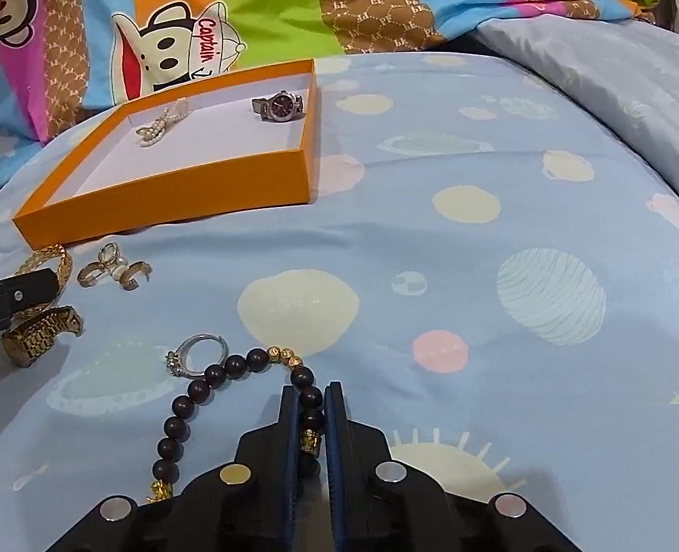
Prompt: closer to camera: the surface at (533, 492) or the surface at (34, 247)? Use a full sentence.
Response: Of the surface at (533, 492) and the surface at (34, 247), the camera is closer to the surface at (533, 492).

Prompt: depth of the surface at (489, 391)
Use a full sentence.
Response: Judging by eye, the surface at (489, 391) is 0.119 m from the camera.

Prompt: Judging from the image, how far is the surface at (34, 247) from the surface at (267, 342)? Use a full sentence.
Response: The vector from the surface at (34, 247) to the surface at (267, 342) has a length of 0.211 m.

